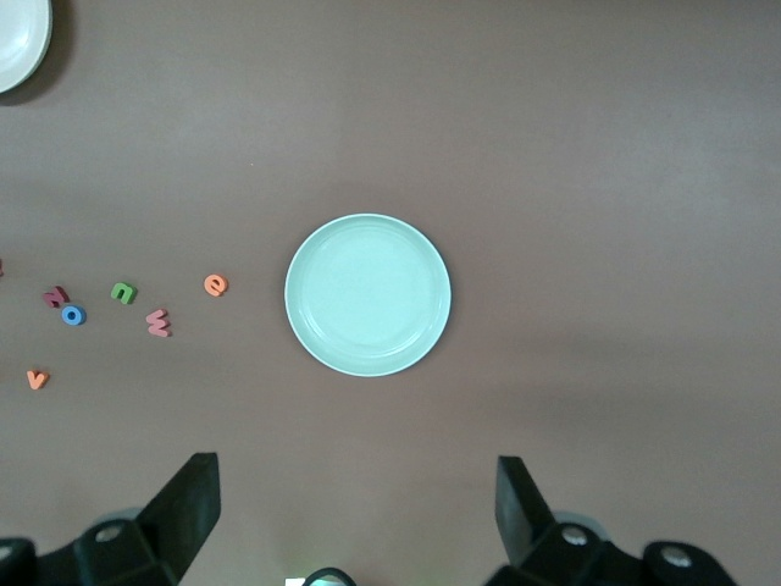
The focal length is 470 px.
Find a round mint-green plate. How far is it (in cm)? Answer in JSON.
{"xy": [367, 286], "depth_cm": 58.3}
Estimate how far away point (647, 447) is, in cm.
61.5
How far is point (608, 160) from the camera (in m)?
0.550
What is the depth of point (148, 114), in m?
0.557
